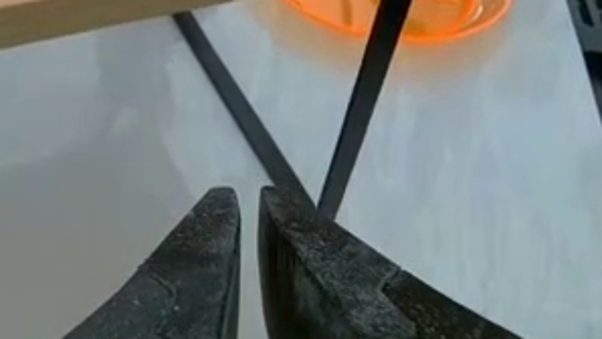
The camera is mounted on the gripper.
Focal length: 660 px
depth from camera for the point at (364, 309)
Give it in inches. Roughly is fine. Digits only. 3
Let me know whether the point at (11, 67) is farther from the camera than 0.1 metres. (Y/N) Y
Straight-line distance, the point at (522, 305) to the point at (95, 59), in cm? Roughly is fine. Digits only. 23
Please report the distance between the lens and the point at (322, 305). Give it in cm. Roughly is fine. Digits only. 7
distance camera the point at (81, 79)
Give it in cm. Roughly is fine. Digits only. 32
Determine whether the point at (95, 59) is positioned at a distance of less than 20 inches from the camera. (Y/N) Y
